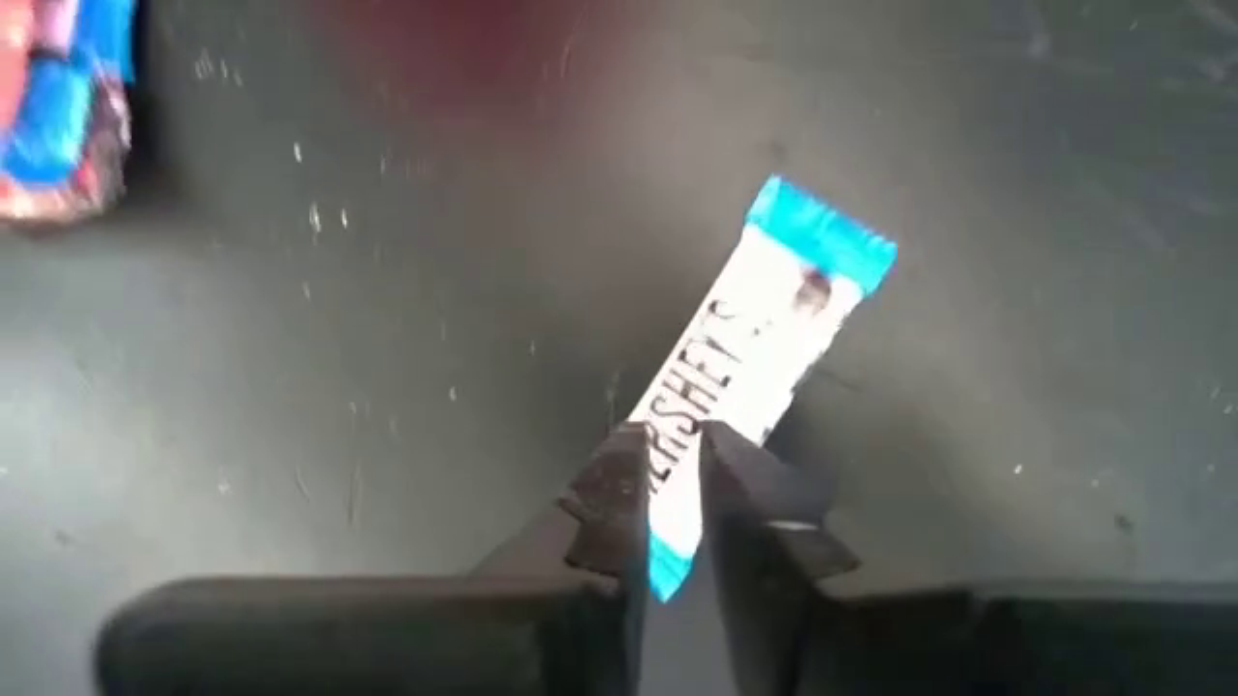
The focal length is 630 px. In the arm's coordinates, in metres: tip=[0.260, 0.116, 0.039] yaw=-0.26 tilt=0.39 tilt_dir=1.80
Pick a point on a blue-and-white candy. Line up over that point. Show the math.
Blue-and-white candy: pixel (745, 377)
Where the gripper would land: (697, 416)
Offset right in the picture: about 0.012 m
Offset up in the picture: about 0.013 m
Picture right, in the arm's axes = (cos(yaw), sin(yaw)) = (cos(-0.26), sin(-0.26)) = (0.966, -0.257)
Picture up, in the arm's axes = (-sin(yaw), cos(yaw)) = (0.257, 0.966)
Move = offset right * picture right + offset up * picture up = 0.012 * (0.966, -0.257) + 0.013 * (0.257, 0.966) = (0.015, 0.009) m
Target = tip + move = (0.260, 0.116) + (0.015, 0.009) = (0.275, 0.125) m
Length of the move = sqrt(0.015^2 + 0.009^2) = 0.017 m
Lined up before the move (within 0.02 m)? 0.017 < 0.02, so yes
